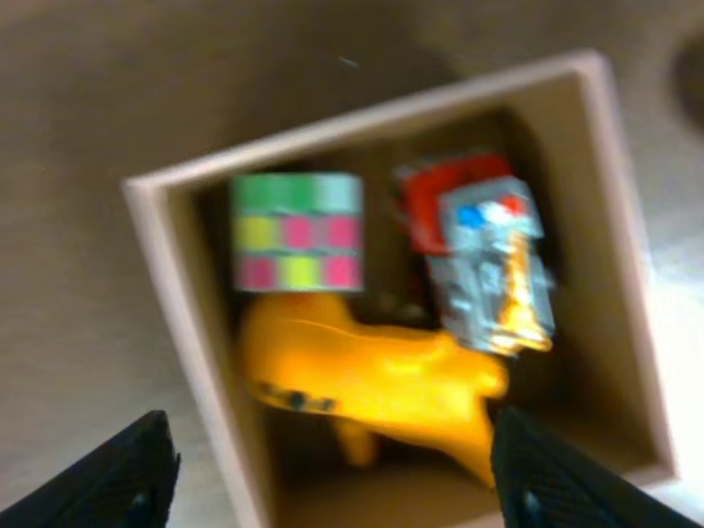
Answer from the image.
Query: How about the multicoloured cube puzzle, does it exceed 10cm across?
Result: no
